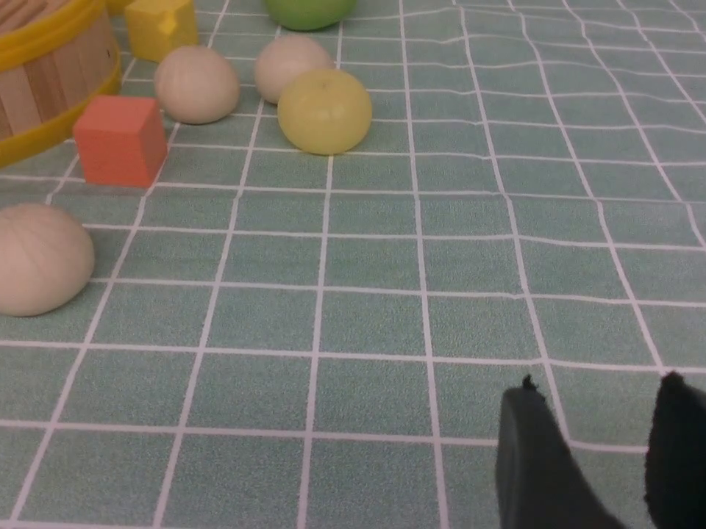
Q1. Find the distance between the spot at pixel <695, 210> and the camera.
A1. Its depth is about 0.363 meters.

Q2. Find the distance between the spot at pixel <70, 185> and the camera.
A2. Its depth is about 0.367 meters.

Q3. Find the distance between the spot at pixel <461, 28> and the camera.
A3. Its depth is about 0.530 meters.

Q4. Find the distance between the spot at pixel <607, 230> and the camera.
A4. Its depth is about 0.348 meters.

